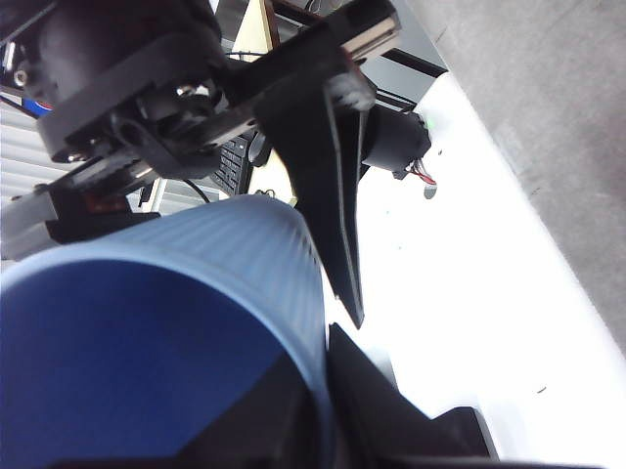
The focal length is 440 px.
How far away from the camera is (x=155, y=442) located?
0.138m

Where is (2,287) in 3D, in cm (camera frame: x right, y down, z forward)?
(-6.6, 1.1, 9.2)

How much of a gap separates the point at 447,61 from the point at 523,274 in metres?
0.235

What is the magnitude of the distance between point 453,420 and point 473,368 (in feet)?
0.146

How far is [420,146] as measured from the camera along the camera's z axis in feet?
1.467

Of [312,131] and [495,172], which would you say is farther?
[495,172]

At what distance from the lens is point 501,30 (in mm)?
384

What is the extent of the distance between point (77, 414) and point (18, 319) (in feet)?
0.121

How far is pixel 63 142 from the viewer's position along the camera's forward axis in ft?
0.471

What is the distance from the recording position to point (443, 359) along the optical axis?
38.3cm

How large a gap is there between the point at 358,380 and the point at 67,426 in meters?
0.085

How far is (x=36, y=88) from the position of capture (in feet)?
0.492

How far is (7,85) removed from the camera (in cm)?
15.9

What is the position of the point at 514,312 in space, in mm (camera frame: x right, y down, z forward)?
(142, 58, 328)

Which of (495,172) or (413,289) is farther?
(413,289)

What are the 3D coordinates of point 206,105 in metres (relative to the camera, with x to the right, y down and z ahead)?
(-0.040, -0.045, 0.155)

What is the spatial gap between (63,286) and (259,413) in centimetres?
6.9

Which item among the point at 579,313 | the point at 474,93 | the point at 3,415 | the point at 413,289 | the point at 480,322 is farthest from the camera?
the point at 413,289

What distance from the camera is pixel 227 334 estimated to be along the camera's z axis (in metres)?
0.164

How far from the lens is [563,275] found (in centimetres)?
29.8

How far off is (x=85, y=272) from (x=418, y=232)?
358 millimetres

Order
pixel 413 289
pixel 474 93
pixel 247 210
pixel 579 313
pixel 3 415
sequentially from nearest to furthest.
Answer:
pixel 3 415 < pixel 247 210 < pixel 579 313 < pixel 474 93 < pixel 413 289
